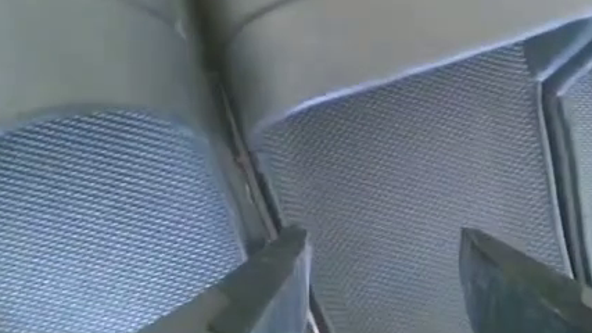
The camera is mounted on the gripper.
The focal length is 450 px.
Using depth, how far is the surface at [261, 29] from the surface at [426, 276] in centimetres? Number only.
9.6
Does the surface at [70, 261] fall at a range of less than 30 cm from the camera?
yes
Guess how far the surface at [92, 300] is from the lens. Report lengths in centimetres. Number only.
12.4
